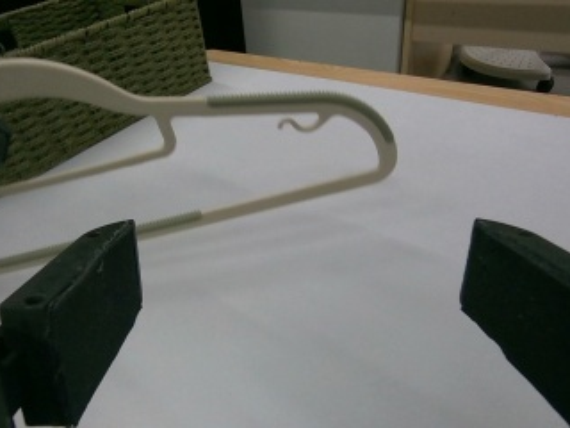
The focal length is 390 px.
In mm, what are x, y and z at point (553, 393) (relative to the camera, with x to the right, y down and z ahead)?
(50, 33, 74)

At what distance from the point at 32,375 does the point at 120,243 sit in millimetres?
31

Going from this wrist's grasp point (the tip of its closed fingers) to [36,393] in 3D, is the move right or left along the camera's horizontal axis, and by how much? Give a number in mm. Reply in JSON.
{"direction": "left", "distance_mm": 45}

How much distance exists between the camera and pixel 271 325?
239 millimetres

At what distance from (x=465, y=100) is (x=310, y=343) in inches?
14.77

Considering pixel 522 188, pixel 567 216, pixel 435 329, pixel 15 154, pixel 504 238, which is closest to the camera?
pixel 504 238

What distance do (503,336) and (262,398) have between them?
0.496ft

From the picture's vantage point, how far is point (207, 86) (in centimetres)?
55.0

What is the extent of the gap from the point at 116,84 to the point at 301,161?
0.816 feet

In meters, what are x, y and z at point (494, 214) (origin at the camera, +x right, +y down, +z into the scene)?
(0.155, 0.001, 0.294)

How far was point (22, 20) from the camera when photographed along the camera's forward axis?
552 mm

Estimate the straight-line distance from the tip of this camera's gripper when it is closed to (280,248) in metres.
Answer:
0.18

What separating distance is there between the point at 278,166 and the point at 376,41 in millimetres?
1307

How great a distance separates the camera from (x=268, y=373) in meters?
0.21

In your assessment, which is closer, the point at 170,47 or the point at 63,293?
the point at 63,293

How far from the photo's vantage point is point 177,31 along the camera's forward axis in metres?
0.49

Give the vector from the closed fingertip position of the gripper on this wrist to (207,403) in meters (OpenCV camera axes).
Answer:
(-0.045, 0.093, 0.092)

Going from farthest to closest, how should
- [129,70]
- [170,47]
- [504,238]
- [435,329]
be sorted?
[170,47]
[129,70]
[435,329]
[504,238]

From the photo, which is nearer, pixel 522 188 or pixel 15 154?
pixel 522 188

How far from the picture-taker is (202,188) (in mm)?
359

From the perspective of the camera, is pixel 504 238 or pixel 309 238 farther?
pixel 309 238

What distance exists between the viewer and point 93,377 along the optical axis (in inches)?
2.83

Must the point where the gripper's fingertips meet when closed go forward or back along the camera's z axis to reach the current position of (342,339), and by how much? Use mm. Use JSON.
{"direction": "forward", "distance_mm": 115}

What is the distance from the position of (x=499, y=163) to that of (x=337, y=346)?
22.8cm

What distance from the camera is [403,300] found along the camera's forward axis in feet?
0.80

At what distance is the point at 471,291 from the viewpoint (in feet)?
0.31

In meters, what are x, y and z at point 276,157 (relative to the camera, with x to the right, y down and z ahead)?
(-0.008, -0.056, 0.385)
